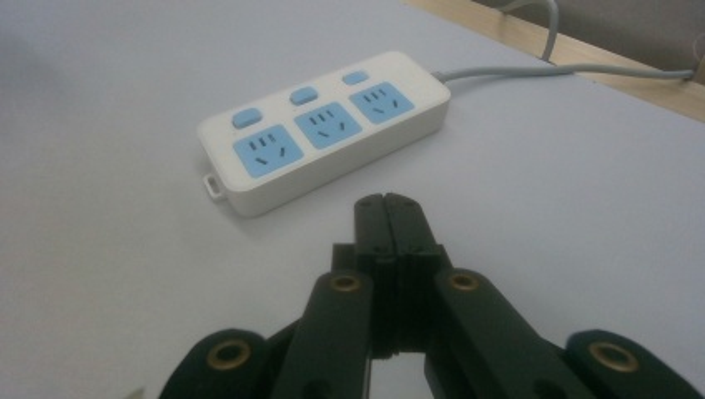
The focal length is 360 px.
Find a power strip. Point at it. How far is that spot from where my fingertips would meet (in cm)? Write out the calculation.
Where the fingertips would meet: pixel (380, 220), depth ~ 11.2 cm
Power strip: pixel (286, 142), depth ~ 22.5 cm
Forward = object depth - fingertip depth = 22.5 - 11.2 = 11.3 cm
Right of the fingertips ~ -4.9 cm
Down from the fingertips ~ -4.2 cm
Total distance = sqrt(forward**2 + right**2 + down**2) = sqrt(11.3**2 + (-4.9)**2 + (-4.2)**2) = 13.0 cm
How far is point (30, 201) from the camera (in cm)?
23.3
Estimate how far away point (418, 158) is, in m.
0.257
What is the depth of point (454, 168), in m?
0.253
